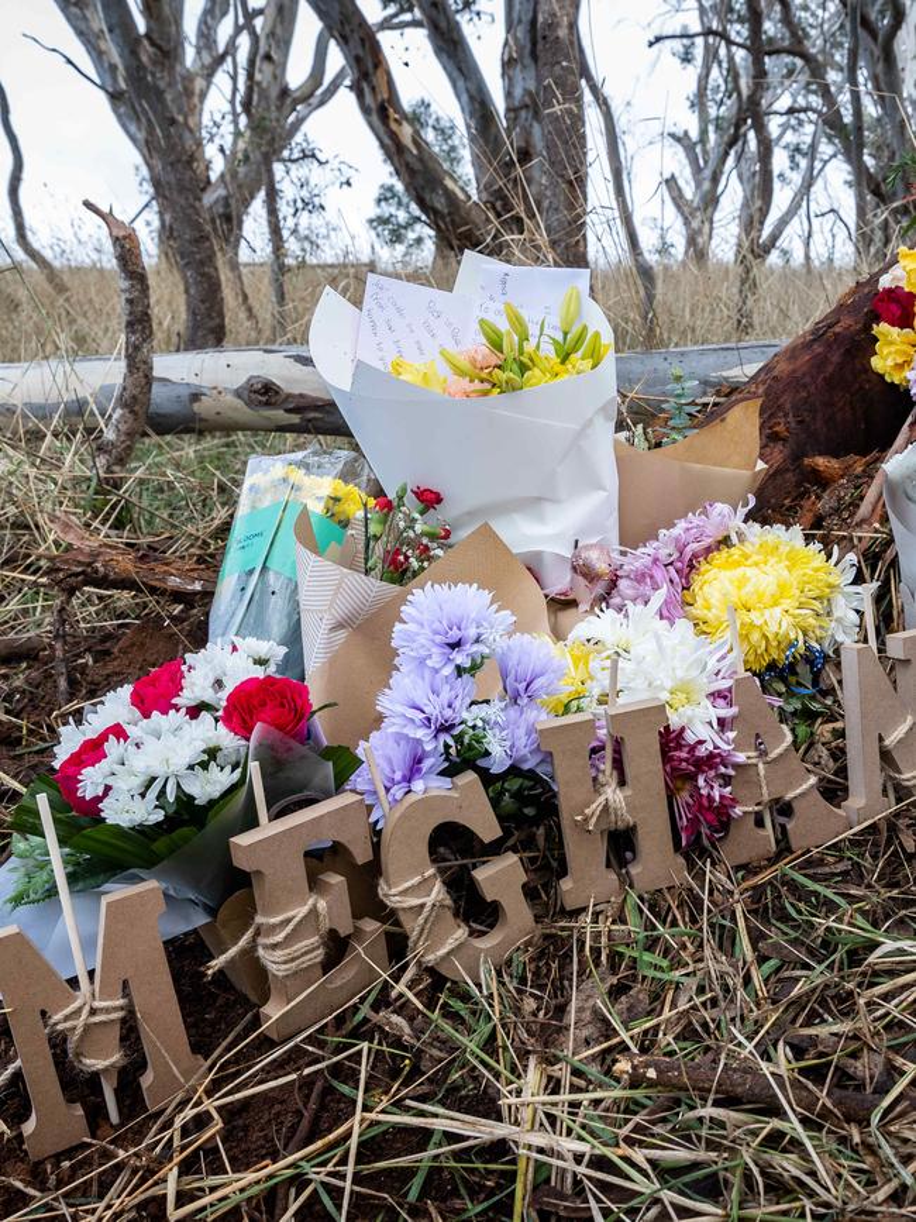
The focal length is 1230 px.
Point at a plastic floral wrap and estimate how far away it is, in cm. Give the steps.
Location: (272, 541)
Opposite edges: (227, 640), (323, 448)
Span in the image = √((323 − 227)² + (640 − 448)²) = 215 px
Real span ≈ 23.8 cm
Depth = focal length × real span ÷ span in the image = 1230 × 23.8 ÷ 215 = 136.2 cm
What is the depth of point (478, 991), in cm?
95.9
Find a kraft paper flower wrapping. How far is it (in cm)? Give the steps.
Location: (478, 436)
Opposite edges: (326, 289), (616, 537)
Span in the image = √((616 − 326)² + (537 − 289)²) = 382 px
Real span ≈ 37.7 cm
Depth = focal length × real span ÷ span in the image = 1230 × 37.7 ÷ 382 = 121.4 cm
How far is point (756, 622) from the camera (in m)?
1.12
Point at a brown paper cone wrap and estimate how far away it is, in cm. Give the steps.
Location: (378, 623)
Opposite edges: (316, 705), (519, 561)
Span in the image = √((519 − 316)² + (705 − 561)²) = 249 px
Real span ≈ 22.2 cm
Depth = focal length × real span ÷ span in the image = 1230 × 22.2 ÷ 249 = 109.7 cm
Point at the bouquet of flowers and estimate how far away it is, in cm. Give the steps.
Location: (540, 694)
Opposite edges: (379, 696), (732, 711)
Span in the image = √((732 − 379)² + (711 − 696)²) = 353 px
Real span ≈ 29.6 cm
Depth = focal length × real span ÷ span in the image = 1230 × 29.6 ÷ 353 = 103.1 cm
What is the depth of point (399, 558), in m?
1.23
